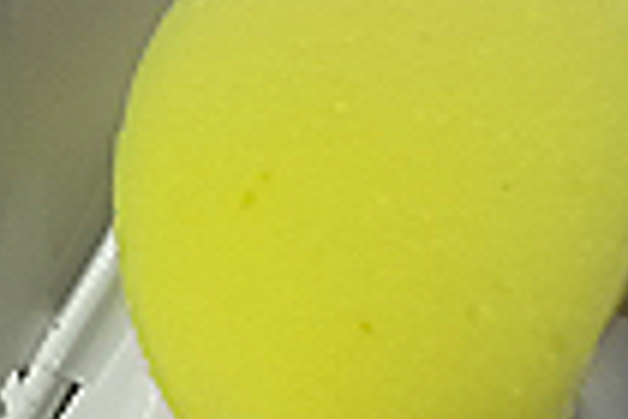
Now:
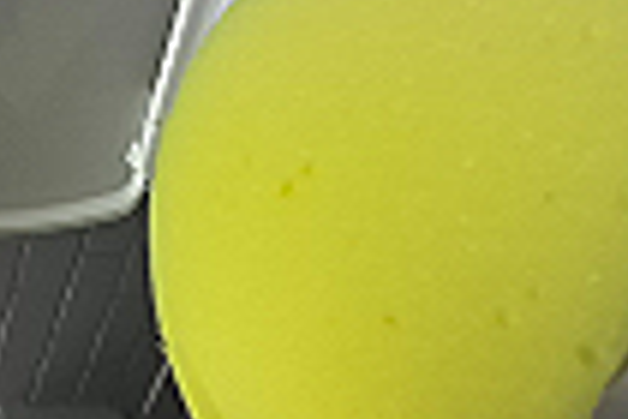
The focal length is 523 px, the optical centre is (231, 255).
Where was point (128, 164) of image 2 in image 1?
[12, 401]
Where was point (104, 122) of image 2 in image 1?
out of view
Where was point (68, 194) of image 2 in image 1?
out of view
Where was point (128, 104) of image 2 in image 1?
[22, 331]
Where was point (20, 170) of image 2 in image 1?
out of view
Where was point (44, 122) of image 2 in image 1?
out of view
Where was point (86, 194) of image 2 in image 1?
out of view
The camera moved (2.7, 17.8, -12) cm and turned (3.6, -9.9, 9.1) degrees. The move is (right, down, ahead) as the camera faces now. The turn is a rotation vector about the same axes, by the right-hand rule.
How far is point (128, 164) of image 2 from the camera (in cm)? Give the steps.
Same point in image 1: (12, 401)
Lens distortion: small
Corrected for the turn = (12, 401) rotated by (-3.6, 9.9, -9.1) degrees = (135, 454)
Parallax in y = 454 - 164 = 290 px
Pixels from centre = 454 - 255 = 199 px
Depth = (focal length * move down - pixels from centre * move ahead) / parallax = (523 * 17.8 - 199 * (-12)) / 290 = (9309.4 - (-2388)) / 290 = 11697.4 / 290 = 40.3 cm
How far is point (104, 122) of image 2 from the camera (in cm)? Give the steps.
Same point in image 1: out of view, so can't triangulate
Estimated depth: about 38.9 cm
